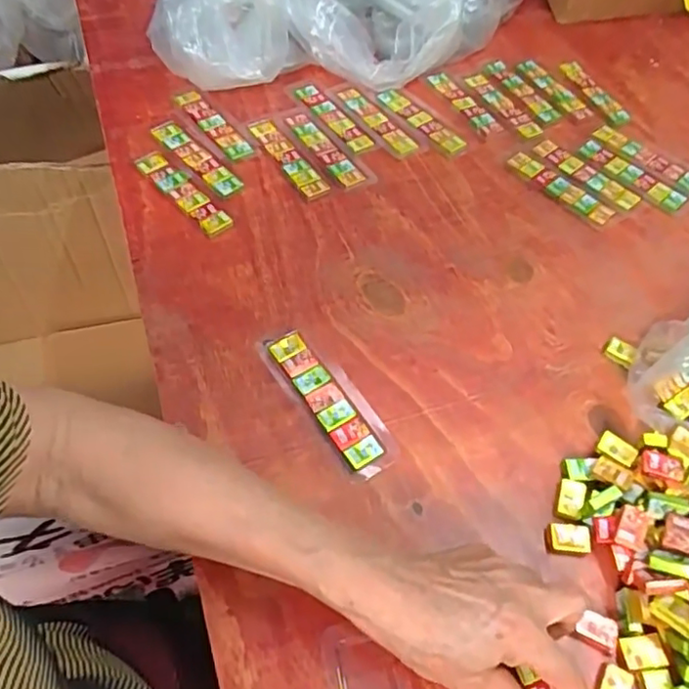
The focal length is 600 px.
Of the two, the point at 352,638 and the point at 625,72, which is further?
the point at 625,72

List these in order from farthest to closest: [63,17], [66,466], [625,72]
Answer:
[63,17], [625,72], [66,466]

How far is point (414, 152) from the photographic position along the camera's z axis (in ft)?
2.025

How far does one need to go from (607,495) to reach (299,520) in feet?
0.689

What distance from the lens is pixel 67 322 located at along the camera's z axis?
2.994ft

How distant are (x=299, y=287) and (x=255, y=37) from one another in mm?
323

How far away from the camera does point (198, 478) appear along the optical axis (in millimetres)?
329

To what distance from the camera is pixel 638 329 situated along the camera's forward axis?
0.504 metres

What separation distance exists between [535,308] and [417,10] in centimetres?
37.4

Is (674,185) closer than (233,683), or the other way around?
(233,683)

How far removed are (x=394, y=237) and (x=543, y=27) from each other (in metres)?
0.457

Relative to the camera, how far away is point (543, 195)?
1.934ft

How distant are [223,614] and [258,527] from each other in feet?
0.291

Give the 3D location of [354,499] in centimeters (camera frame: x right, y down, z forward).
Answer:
(0.7, 10.4, 41.6)

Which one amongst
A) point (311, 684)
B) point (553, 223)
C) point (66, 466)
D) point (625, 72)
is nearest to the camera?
point (66, 466)

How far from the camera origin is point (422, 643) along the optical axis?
0.315 metres

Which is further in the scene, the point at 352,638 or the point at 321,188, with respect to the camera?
the point at 321,188

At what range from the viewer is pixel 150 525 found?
0.333 m

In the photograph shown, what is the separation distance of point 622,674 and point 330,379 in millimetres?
261

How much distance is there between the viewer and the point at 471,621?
32.0cm

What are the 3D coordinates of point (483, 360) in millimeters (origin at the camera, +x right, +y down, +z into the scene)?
(112, 11, 482)

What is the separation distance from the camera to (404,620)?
12.58 inches

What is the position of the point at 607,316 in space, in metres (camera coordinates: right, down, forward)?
(0.227, -0.025, 0.511)
